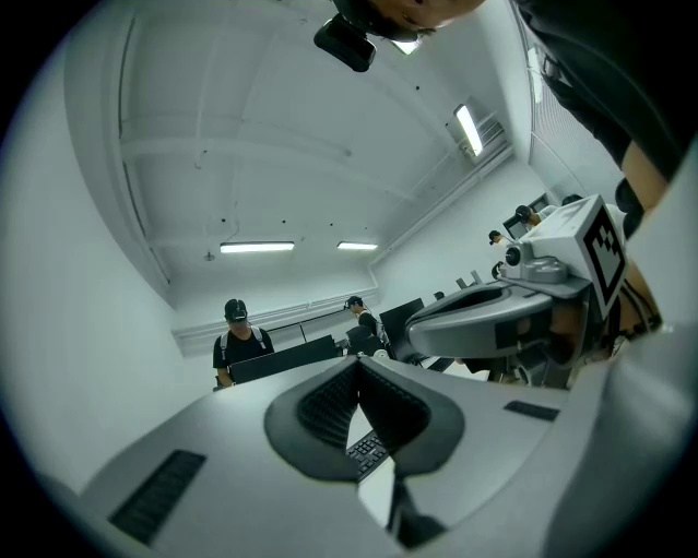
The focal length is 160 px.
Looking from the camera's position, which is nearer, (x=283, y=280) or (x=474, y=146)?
(x=474, y=146)

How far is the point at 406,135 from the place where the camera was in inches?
89.13

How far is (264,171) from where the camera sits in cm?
211.6

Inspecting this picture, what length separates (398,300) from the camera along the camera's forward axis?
450.9 cm

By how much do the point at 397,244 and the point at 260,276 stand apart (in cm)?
368.8

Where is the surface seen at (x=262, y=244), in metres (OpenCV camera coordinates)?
(-1.495, -0.601, 2.630)

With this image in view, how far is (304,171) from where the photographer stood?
2.390 m

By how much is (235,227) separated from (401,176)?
3.557 metres

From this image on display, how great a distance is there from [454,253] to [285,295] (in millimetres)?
4122

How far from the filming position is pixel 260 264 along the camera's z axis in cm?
390.4

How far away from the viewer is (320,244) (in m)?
4.196

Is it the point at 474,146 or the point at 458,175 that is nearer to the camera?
the point at 474,146

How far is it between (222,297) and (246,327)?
2813mm

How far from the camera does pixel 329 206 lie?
325.8cm

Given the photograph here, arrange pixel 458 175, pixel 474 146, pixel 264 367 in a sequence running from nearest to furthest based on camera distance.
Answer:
pixel 264 367 < pixel 474 146 < pixel 458 175

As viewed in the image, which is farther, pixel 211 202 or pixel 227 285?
pixel 227 285

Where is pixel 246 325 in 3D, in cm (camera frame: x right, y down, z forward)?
(-87.1, 40.2, 124.7)

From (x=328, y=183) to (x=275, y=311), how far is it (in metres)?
3.005

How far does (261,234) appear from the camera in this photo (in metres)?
3.165

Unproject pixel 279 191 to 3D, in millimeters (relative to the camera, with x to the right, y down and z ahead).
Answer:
(-1220, -1515, 2533)

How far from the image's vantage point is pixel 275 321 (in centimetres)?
367.1

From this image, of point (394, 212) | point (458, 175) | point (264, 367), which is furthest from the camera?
point (394, 212)

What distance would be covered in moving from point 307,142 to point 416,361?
115.63 inches
